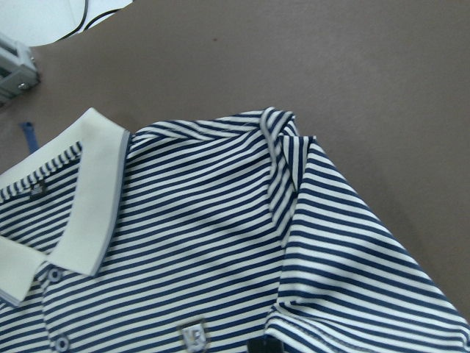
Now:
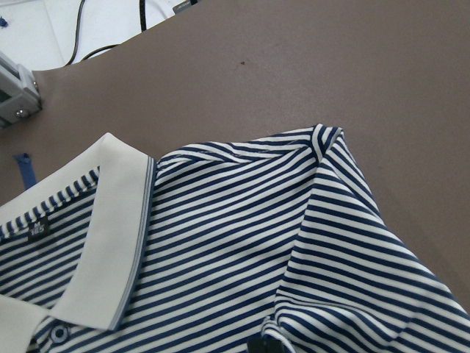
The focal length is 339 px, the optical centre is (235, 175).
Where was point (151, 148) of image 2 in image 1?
[130, 122]
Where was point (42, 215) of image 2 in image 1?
[40, 178]
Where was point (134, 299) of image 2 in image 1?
[110, 253]
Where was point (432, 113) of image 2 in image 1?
[387, 98]
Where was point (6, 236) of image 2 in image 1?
[13, 194]
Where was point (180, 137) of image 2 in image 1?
[156, 112]
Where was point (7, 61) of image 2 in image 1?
[5, 40]
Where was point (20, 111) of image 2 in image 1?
[22, 84]
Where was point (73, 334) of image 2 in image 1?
[64, 276]
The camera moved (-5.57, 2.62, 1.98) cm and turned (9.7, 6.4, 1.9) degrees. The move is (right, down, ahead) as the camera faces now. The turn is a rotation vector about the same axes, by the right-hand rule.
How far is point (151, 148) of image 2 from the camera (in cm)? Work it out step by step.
Match in image 1: (130, 122)
Lens distortion: small
Corrected for the turn = (130, 122) rotated by (-9.7, -6.4, -1.9) degrees = (87, 183)
Parallax in x = 87 - 151 = -64 px
Pixels from centre = 87 - 235 = -148 px
Depth = (focal length * move right - pixels from centre * move ahead) / parallax = (339 * (-5.57) - (-148) * 1.98) / (-64) = (-1888.23 - (-293.04)) / (-64) = -1595.19 / (-64) = 24.9 cm
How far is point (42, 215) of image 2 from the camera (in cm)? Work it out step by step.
Match in image 1: (40, 178)
Lens distortion: small
Corrected for the turn = (40, 178) rotated by (-9.7, -6.4, -1.9) degrees = (-17, 246)
Parallax in x = -17 - 42 = -59 px
Pixels from centre = -17 - 235 = -252 px
Depth = (focal length * move right - pixels from centre * move ahead) / parallax = (339 * (-5.57) - (-252) * 1.98) / (-59) = (-1888.23 - (-498.96)) / (-59) = -1389.27 / (-59) = 23.5 cm
